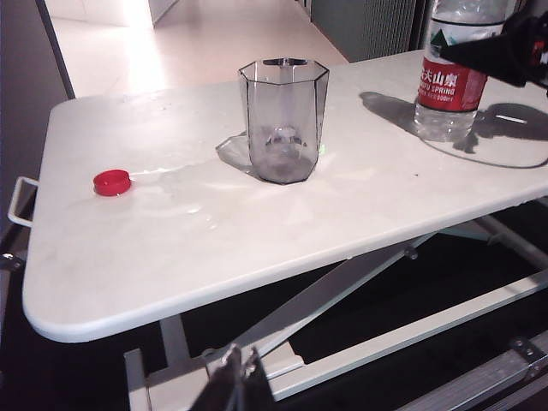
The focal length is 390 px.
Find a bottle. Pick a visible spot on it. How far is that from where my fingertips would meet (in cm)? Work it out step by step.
Where the fingertips would meet: at (243, 362), depth ≈ 9.5 cm
Bottle: at (449, 86), depth ≈ 41.4 cm
Forward = object depth - fingertip depth = 41.4 - 9.5 = 31.9 cm
Right of the fingertips ≈ 18.8 cm
Down from the fingertips ≈ -16.6 cm
Total distance = √(forward² + right² + down²) = √(31.9² + 18.8² + (-16.6)²) = 40.6 cm
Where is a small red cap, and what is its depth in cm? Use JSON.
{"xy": [113, 181], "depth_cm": 38.0}
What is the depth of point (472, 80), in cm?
40.5
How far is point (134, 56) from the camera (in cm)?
366.7
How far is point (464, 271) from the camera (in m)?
0.617
